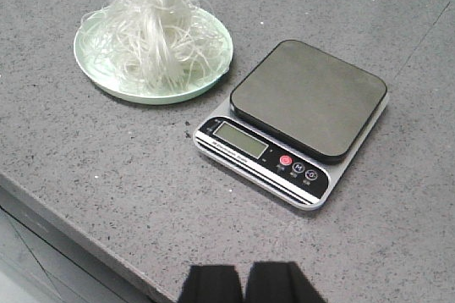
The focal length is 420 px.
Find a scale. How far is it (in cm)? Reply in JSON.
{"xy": [290, 128], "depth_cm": 41.6}
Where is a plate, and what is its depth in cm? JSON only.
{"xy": [98, 72], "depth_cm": 47.0}
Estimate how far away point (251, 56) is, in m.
0.531
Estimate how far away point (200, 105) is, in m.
0.471
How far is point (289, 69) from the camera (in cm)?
46.6
